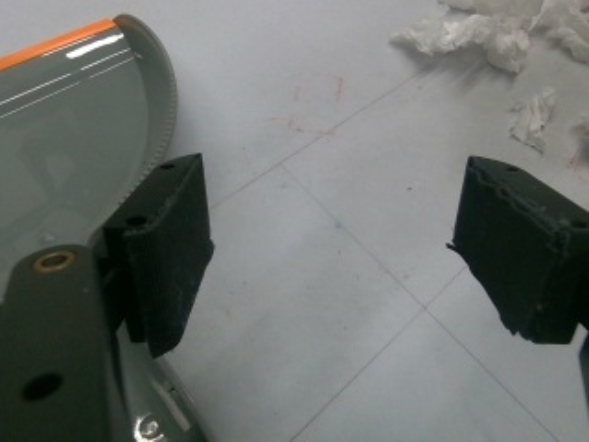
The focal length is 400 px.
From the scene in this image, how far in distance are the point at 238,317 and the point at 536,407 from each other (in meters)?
0.117

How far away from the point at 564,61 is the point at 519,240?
0.216m

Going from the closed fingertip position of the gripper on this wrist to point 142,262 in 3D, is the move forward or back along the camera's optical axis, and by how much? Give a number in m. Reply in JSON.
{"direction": "back", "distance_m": 0.030}

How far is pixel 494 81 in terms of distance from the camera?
226mm

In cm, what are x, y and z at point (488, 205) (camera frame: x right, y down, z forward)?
(4.7, -0.4, 9.5)

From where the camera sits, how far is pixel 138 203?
3.37 inches

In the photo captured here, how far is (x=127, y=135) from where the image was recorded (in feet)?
0.646

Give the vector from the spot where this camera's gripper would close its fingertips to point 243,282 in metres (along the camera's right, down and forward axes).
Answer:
(-0.029, 0.030, 0.058)

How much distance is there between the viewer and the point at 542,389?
147mm

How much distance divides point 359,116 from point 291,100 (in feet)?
0.123

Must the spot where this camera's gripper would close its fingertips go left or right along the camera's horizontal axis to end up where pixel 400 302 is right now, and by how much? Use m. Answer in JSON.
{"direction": "right", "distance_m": 0.035}

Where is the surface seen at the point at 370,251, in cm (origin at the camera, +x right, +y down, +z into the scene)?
(3.3, 1.3, 17.3)

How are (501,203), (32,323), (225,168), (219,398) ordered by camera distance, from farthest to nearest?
(225,168) → (219,398) → (501,203) → (32,323)

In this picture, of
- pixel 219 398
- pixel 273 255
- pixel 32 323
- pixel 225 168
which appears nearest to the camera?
pixel 32 323

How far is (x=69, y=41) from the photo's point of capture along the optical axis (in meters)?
0.220

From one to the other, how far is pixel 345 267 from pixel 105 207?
108 mm

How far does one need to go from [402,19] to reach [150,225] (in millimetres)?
234

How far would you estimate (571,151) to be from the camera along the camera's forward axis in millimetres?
203

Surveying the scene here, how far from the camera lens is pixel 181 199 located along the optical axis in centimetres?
9.1

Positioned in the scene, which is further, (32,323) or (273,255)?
(273,255)

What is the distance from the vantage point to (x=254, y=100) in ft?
0.699

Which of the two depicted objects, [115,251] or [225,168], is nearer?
[115,251]

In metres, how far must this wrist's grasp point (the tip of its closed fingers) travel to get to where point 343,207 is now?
0.077

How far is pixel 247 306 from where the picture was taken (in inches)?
6.31

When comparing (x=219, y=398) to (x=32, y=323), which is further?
(x=219, y=398)

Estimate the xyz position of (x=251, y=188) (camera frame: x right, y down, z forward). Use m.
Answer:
(-0.020, -0.015, 0.187)

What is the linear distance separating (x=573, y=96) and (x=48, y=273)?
0.870 ft
